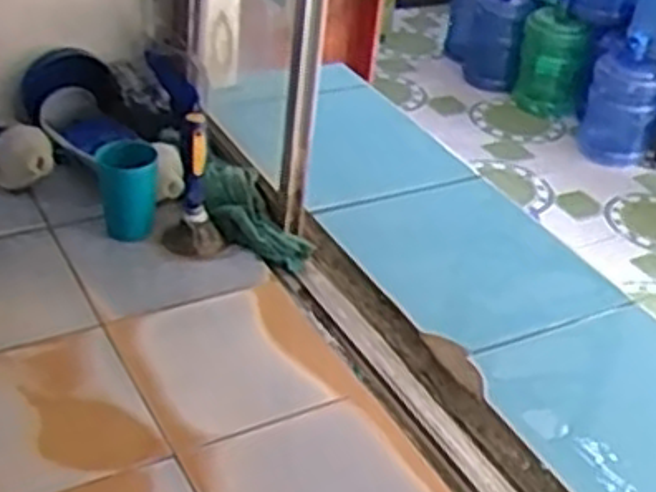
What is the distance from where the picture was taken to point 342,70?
143.6 centimetres

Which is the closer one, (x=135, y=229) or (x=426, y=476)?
(x=426, y=476)

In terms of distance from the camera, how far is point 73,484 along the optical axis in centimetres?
85.8

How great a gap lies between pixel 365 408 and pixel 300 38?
1.233 ft

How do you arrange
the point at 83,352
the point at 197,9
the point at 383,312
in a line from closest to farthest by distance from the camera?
the point at 83,352 → the point at 383,312 → the point at 197,9

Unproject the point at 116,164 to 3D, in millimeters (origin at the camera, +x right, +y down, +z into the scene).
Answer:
(-239, -92, 1139)

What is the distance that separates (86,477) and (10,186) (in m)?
0.461

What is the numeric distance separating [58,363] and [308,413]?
242 mm

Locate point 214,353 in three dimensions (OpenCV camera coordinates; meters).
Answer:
(-0.114, 0.108, 1.015)

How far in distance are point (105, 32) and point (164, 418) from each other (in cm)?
58.2

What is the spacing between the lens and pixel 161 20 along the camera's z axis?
1.312 metres

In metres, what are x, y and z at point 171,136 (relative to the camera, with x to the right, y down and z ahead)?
(-0.197, -0.138, 1.260)

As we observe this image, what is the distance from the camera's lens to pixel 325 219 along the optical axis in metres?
1.216

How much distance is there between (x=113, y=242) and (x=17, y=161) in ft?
0.520

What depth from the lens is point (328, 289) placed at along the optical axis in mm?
1123

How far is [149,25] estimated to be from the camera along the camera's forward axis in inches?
52.00

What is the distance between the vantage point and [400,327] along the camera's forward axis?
1063 mm

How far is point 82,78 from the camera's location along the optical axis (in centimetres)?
126.5

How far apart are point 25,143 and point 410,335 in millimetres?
503

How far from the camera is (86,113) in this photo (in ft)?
4.249

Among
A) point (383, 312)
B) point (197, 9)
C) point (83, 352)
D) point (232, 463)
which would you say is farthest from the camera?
point (197, 9)

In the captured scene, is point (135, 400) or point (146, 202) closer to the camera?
point (135, 400)

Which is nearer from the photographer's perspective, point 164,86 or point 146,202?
point 146,202
